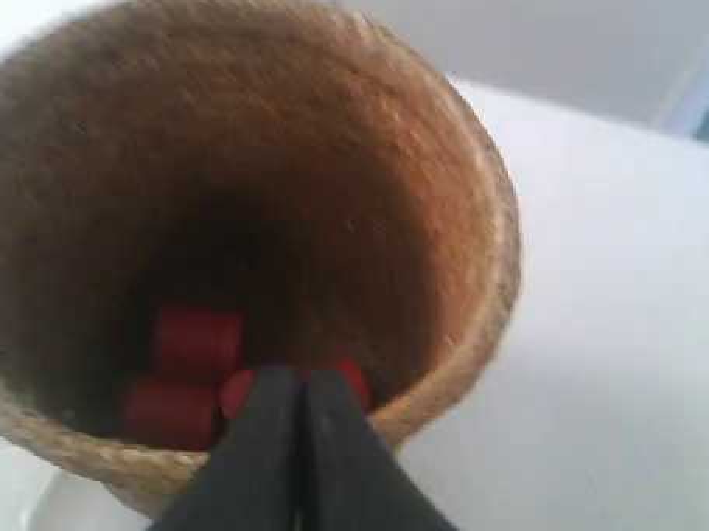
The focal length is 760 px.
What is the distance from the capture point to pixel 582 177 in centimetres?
69.7

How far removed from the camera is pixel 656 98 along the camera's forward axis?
885mm

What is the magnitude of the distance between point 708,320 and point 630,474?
0.154 m

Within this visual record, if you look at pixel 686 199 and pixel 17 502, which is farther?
pixel 686 199

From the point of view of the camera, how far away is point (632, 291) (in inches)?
24.79

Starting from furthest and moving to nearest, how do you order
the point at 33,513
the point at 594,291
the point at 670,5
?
the point at 670,5 → the point at 594,291 → the point at 33,513

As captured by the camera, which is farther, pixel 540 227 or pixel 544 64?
pixel 544 64

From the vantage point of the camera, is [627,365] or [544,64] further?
[544,64]

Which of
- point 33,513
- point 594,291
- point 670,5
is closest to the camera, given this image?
point 33,513

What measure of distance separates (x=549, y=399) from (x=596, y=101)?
18.32 inches

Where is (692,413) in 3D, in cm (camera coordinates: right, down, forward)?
(24.0, 10.5, 57.1)

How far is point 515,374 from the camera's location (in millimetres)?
576

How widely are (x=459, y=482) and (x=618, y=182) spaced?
1.059 feet

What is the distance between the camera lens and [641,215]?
0.677m

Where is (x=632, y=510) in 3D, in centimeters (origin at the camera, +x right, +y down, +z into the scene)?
(18.1, 16.0, 52.6)

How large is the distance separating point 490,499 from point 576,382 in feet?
0.375

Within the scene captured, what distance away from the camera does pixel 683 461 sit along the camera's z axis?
1.801 ft

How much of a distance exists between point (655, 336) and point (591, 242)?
0.305 ft

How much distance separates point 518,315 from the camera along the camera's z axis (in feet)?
1.992

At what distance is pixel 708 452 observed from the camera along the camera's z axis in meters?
0.554

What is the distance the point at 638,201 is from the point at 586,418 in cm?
22.3

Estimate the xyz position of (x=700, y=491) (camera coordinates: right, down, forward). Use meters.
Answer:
(0.230, 0.150, 0.537)

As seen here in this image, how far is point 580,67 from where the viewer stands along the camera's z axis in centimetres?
87.5
